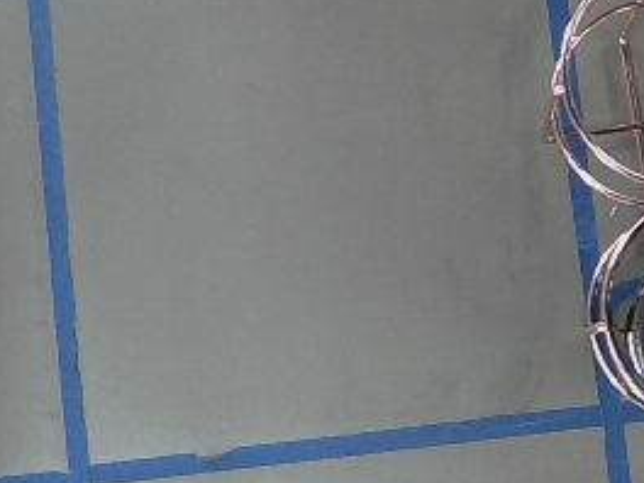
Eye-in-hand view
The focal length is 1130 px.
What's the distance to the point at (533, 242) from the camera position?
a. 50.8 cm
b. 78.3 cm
a.
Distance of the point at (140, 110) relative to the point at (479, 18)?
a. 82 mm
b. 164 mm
b.
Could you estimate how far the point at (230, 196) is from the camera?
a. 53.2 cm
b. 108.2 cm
a.
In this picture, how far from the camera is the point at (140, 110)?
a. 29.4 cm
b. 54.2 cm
b.
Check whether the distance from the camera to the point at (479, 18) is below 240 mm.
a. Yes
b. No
b.
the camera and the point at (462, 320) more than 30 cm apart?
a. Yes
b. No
a.
